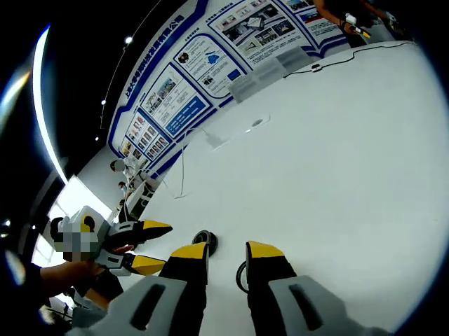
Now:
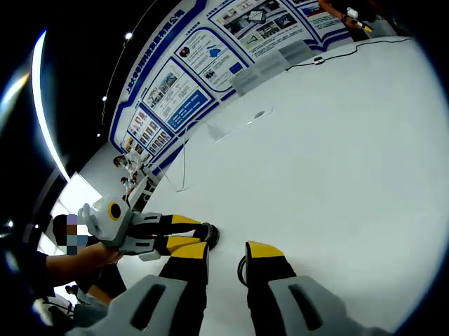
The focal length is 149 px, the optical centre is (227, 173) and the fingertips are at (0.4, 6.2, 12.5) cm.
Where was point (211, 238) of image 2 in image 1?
[210, 245]
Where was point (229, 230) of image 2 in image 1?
[228, 237]
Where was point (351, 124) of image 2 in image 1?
[347, 132]
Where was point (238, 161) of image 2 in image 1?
[237, 169]
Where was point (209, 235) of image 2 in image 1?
[208, 241]
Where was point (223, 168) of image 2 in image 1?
[222, 175]
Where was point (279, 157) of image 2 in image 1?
[277, 165]
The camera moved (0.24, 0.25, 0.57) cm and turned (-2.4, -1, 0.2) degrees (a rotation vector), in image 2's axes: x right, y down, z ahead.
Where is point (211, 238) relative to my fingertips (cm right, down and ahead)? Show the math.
In image 1: (210, 245)
Lens distortion: small
Corrected for the turn = (210, 245) rotated by (2.4, 1, -0.2) degrees = (213, 237)
Shift in x = 213 - 211 = 2 px, too small to triangulate
Estimated depth: about 19.3 cm
Right of the camera: about -2.2 cm
Down from the camera: about 9.1 cm
From the fingertips = (right, down, depth) - fingertips = (-2.2, 9.1, 19.3) - (0.4, 6.2, 12.5) = (-2.6, 2.9, 6.8) cm
Between the fingers? no
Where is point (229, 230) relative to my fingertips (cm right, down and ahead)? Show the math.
In image 1: (228, 237)
Lens distortion: small
Corrected for the turn = (228, 237) rotated by (2.4, 1, -0.2) degrees = (231, 230)
Shift in x = 231 - 229 = 2 px, too small to triangulate
Estimated depth: about 20.0 cm
Right of the camera: about 0.3 cm
Down from the camera: about 8.1 cm
From the fingertips = (right, down, depth) - fingertips = (0.3, 8.1, 20.0) - (0.4, 6.2, 12.5) = (-0.1, 1.9, 7.5) cm
Between the fingers? no
